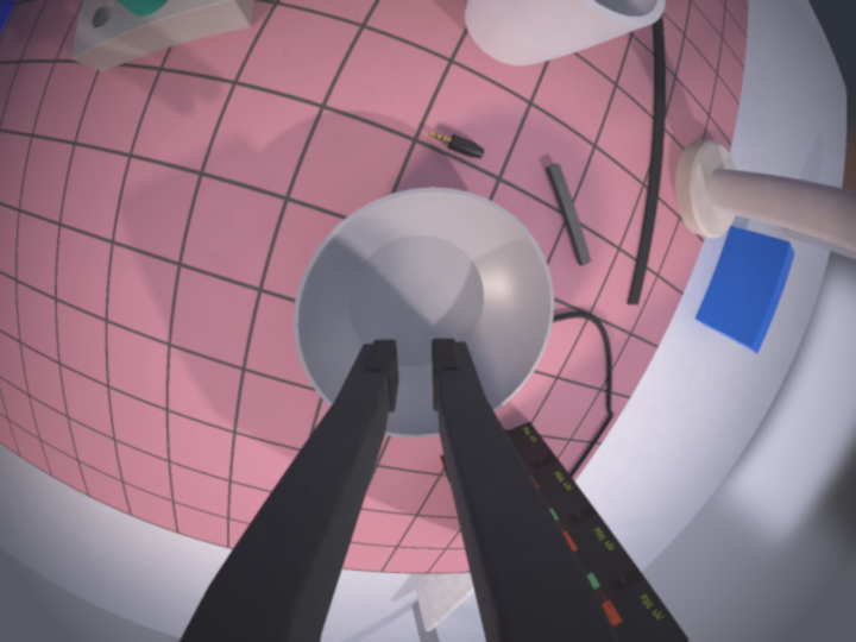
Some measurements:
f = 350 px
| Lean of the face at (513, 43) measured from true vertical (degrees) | 6 |
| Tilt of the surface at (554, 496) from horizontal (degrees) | 90 |
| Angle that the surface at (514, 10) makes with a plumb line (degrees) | 2 |
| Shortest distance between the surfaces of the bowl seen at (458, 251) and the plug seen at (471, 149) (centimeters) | 3.5 |
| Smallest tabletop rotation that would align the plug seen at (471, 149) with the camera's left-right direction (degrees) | 18 |
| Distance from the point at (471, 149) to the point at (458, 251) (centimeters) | 6.3 |
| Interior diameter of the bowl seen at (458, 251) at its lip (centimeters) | 13.8 |
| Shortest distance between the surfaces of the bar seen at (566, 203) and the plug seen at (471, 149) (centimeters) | 4.6 |
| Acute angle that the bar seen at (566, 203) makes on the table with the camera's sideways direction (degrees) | 63 |
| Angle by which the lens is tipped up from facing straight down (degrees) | 24 |
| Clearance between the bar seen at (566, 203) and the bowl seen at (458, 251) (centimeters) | 5.3 |
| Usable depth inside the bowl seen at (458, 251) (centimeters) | 4.1 |
